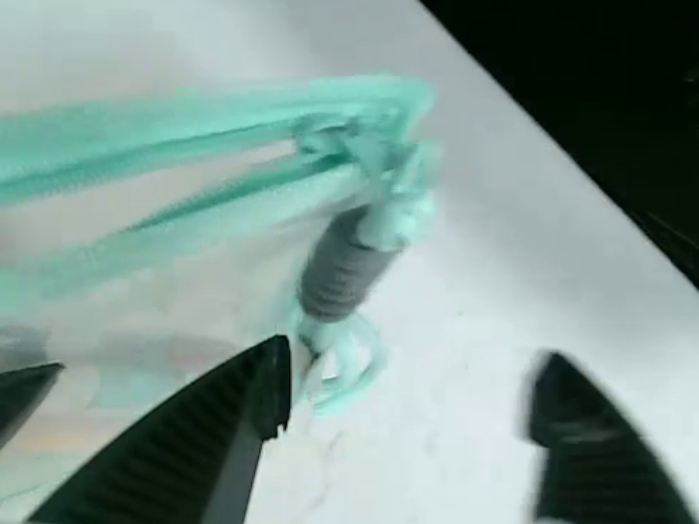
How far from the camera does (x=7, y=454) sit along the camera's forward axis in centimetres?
24.8

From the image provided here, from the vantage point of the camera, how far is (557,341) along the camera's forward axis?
372 mm

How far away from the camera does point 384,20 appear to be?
416 millimetres

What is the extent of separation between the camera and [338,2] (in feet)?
1.343

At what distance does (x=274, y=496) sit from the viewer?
0.289 meters

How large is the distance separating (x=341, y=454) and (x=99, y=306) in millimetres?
135

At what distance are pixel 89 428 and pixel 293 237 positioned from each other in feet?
0.456

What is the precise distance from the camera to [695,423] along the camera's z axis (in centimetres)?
38.4

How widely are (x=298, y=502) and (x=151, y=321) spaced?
0.108 metres

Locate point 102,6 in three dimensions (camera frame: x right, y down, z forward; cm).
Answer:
(-13.8, -14.3, 35.1)

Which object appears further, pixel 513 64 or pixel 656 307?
pixel 513 64

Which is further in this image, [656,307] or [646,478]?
[656,307]

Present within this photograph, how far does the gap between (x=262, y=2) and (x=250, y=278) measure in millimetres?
180

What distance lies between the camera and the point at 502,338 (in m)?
0.360

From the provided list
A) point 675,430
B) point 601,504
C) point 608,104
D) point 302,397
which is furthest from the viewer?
point 608,104

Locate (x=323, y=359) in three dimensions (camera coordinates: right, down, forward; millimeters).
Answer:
(-13, 49, 320)

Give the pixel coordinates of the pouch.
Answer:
(143, 130)

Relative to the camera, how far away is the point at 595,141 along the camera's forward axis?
0.496 meters
